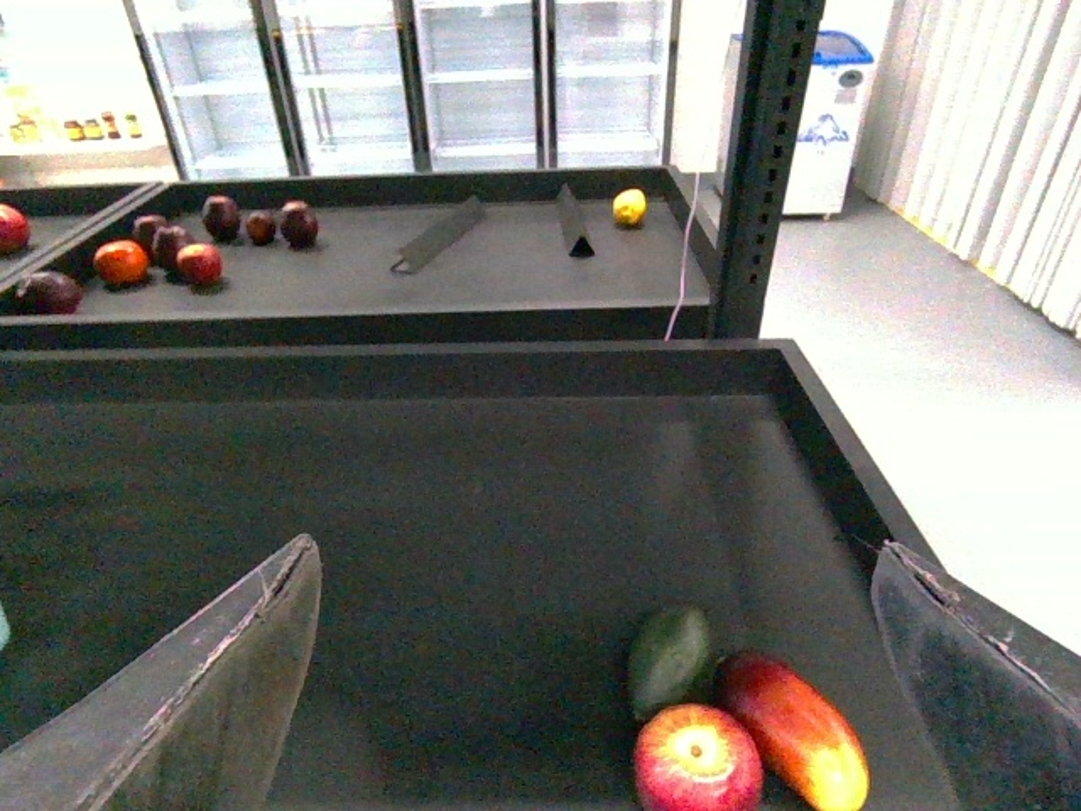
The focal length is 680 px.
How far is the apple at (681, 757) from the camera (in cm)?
41.9
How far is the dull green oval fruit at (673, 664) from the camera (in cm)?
51.2
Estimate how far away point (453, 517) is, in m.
0.693
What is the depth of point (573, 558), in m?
0.642
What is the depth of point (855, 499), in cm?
63.4
